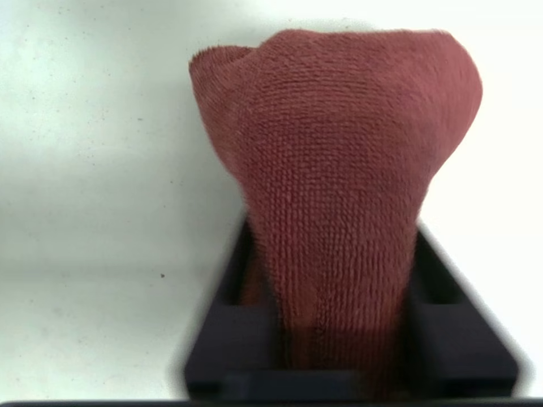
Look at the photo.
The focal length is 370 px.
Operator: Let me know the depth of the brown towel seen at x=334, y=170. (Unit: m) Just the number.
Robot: 0.076
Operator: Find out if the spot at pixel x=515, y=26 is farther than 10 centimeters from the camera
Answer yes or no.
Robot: Yes
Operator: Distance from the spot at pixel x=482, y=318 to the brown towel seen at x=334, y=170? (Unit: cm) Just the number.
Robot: 4.1
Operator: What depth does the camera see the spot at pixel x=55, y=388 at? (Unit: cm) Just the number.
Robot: 16.2
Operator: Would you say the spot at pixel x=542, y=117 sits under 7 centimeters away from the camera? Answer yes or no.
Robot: No
